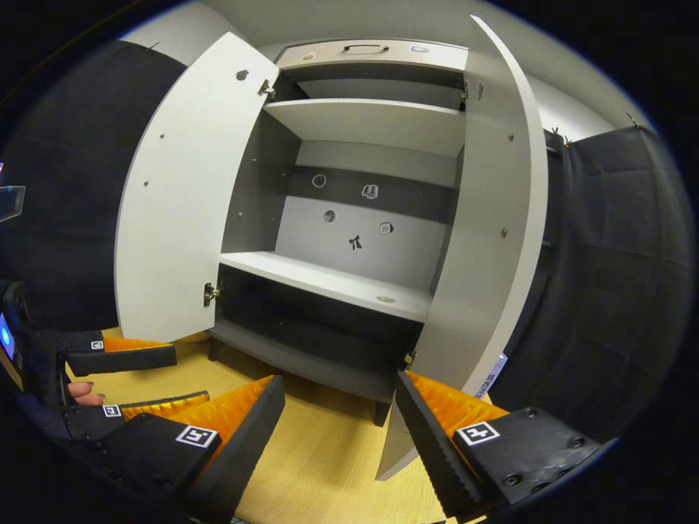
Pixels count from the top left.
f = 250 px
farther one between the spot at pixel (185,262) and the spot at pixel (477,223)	spot at pixel (185,262)
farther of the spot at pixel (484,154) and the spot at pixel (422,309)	spot at pixel (422,309)
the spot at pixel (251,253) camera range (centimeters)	60
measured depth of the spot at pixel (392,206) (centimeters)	64
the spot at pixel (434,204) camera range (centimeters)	61
